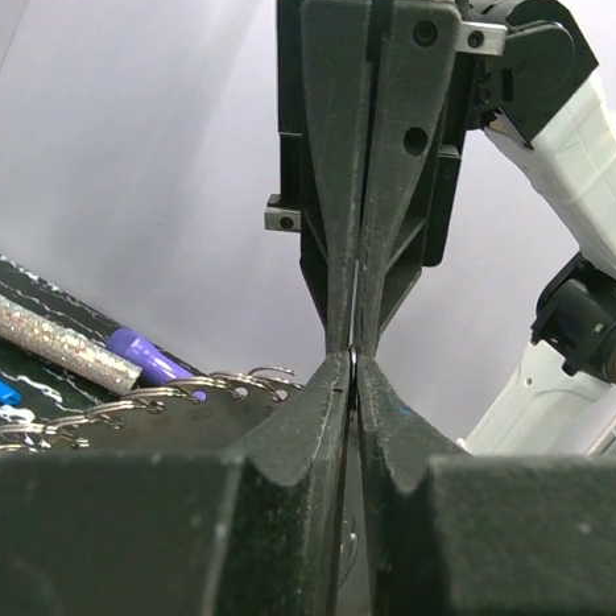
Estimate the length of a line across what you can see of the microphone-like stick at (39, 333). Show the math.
Physical size ~ 3.9 cm
Edges: (31, 351), (46, 319)
Size in pixels = sqrt((46 - 31)**2 + (351 - 319)**2) = 35 px
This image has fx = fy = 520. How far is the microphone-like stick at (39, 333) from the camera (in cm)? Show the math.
Distance from the camera = focal length * physical size / size in pixels = 520 * 3.9 / 35 = 57.9 cm
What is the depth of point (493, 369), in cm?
76.9
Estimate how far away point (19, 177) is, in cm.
75.2
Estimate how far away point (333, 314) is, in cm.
16.3
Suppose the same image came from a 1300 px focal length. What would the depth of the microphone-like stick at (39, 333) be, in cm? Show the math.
Distance from the camera = focal length * physical size / size in pixels = 1300 * 3.9 / 35 = 144.9 cm
